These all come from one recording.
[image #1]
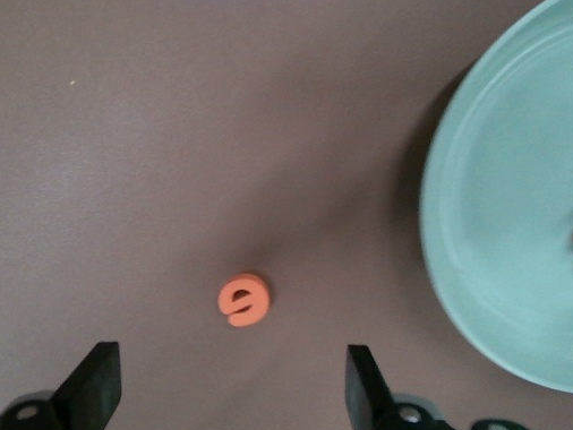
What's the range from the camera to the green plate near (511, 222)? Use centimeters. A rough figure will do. The green plate near (511, 222) sits about 22 cm away.
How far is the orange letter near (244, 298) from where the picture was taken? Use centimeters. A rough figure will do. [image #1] Maybe 22 cm.
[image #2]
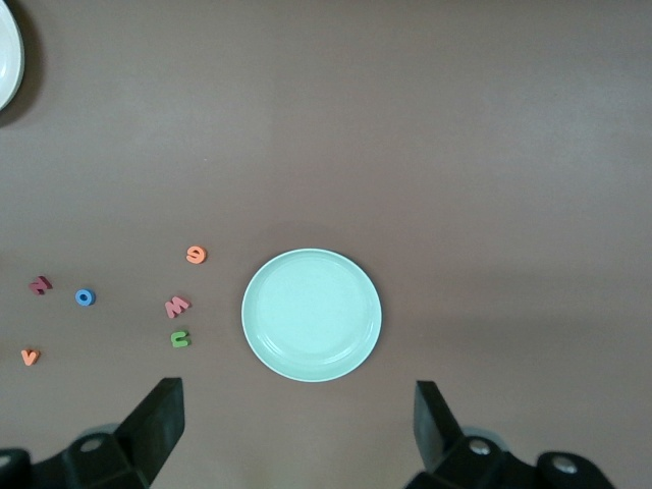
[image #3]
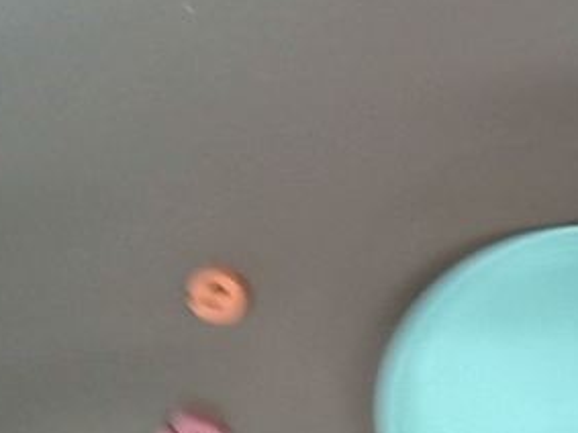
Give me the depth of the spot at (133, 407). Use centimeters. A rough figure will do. The camera is 43 cm from the spot at (133, 407).
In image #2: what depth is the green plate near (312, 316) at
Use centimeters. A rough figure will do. Around 58 cm.
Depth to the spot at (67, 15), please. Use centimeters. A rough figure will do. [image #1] The spot at (67, 15) sits about 19 cm away.
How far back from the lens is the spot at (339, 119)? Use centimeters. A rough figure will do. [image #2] Somewhere near 53 cm.
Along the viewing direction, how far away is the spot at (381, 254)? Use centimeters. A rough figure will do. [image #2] The depth is 56 cm.
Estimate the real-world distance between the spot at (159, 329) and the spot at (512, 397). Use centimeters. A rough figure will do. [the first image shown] approx 20 cm
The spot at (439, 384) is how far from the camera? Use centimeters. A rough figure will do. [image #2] It's 59 cm away.
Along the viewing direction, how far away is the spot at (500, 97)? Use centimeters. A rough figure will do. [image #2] I'd say 52 cm.
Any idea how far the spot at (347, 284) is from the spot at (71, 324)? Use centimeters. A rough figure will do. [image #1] 15 cm
